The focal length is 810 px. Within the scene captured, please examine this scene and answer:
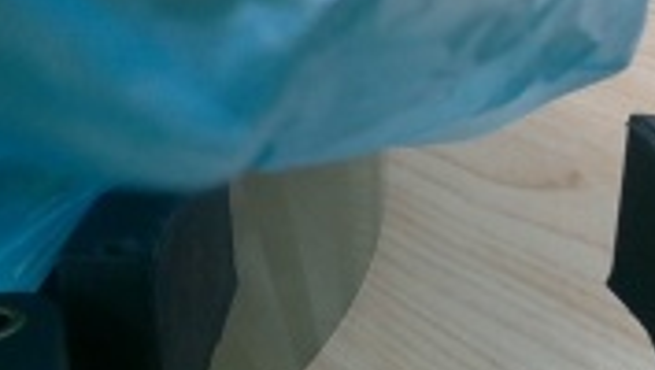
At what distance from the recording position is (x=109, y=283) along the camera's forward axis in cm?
7.3

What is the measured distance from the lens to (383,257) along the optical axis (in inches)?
8.04

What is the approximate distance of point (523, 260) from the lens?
19.7 centimetres

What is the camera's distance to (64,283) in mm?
73

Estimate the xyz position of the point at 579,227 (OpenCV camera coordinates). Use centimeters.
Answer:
(6.3, 1.0, 20.0)

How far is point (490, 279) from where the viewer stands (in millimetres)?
196

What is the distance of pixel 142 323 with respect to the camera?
7.4cm

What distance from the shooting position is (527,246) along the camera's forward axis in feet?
0.653

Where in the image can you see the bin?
(308, 238)

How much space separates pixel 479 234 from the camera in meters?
0.203
